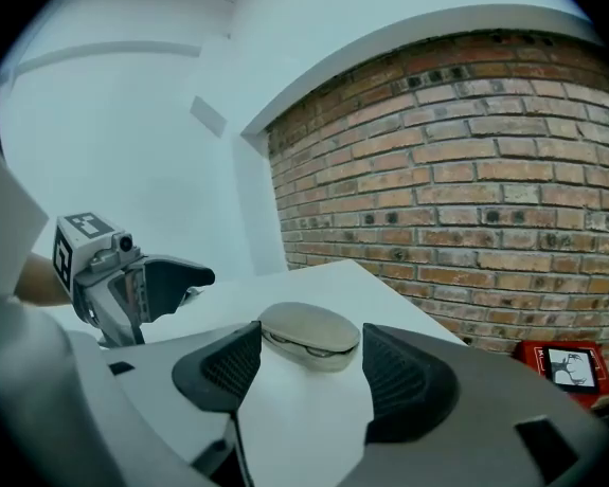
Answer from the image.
Of the two, the spot at x=298, y=291 and the case at pixel x=310, y=334, which is closest to the camera?
The case at pixel x=310, y=334.
Tell me how far it is between the case at pixel x=310, y=334 and the spot at x=301, y=308.
Around 4.7 cm.
Find out if the spot at x=248, y=199 is farther than 40 cm from the camera
Reply YES or NO.
YES.
I'm wondering how far the spot at x=439, y=132 is from the spot at x=238, y=301.
Around 72.5 cm.
Less than 30 cm from the camera: is that where the spot at x=162, y=283 is? Reply YES or NO.
YES.
